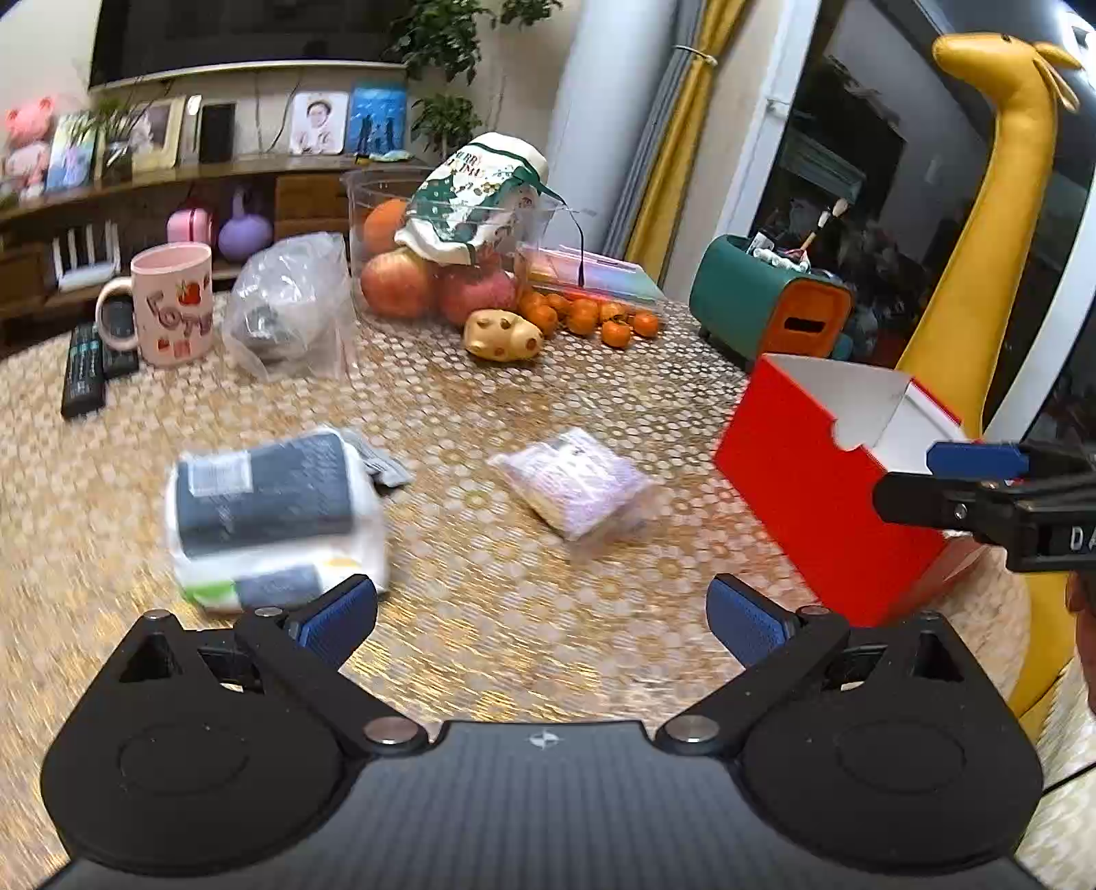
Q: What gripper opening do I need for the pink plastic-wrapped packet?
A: 0.082 meters or so.
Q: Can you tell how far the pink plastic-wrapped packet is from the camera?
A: It's about 0.307 meters away.
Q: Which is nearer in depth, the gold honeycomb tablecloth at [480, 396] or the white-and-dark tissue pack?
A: I'd say the white-and-dark tissue pack.
